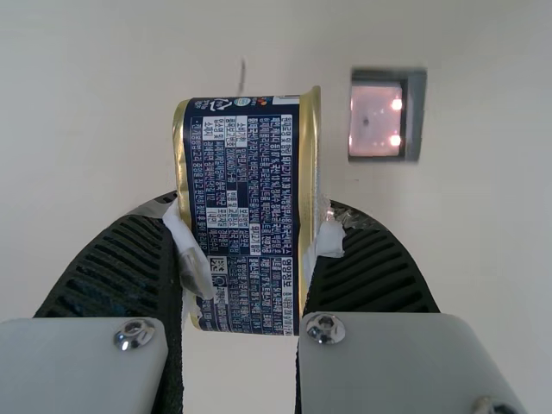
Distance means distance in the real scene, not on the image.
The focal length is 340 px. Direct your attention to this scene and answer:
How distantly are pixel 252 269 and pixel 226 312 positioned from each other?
19 millimetres

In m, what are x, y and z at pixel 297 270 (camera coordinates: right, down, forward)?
(0.007, 0.020, 0.109)

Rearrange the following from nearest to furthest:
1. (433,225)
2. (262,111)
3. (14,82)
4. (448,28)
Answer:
(262,111), (14,82), (448,28), (433,225)

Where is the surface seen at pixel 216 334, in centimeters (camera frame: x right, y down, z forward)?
(-4.6, 9.7, 25.6)

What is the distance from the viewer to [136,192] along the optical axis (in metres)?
0.22

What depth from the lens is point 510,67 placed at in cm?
23.1

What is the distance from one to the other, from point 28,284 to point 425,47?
1.028 ft

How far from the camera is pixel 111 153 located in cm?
21.7

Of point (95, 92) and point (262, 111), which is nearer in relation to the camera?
point (262, 111)

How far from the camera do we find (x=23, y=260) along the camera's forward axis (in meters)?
0.23

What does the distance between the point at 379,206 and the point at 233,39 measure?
15.0cm

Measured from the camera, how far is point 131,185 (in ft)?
0.73

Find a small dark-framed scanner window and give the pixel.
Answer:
[375,120]

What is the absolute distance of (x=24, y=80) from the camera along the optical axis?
0.20m

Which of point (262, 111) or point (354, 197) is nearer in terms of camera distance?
point (262, 111)

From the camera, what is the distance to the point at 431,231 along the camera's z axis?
255 mm

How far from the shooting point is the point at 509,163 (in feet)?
0.82

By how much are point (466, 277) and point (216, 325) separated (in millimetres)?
229
